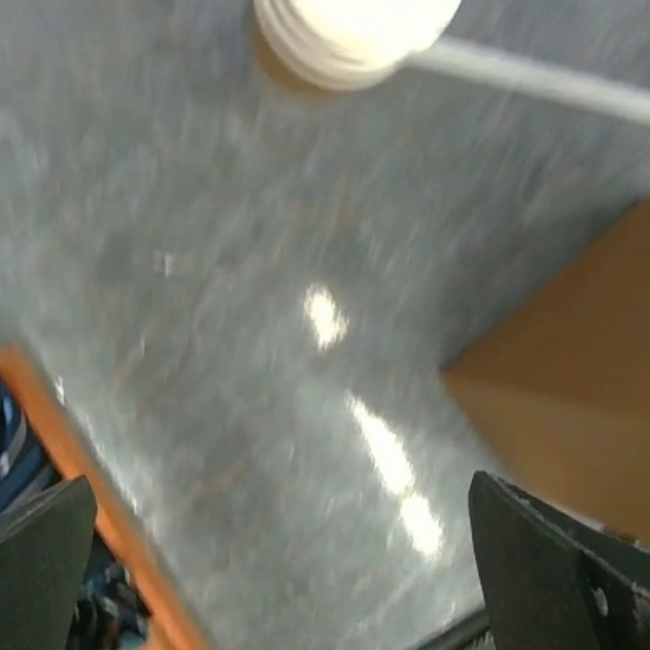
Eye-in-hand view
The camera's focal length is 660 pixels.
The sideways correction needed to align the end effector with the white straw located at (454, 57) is eleven centimetres to the right.
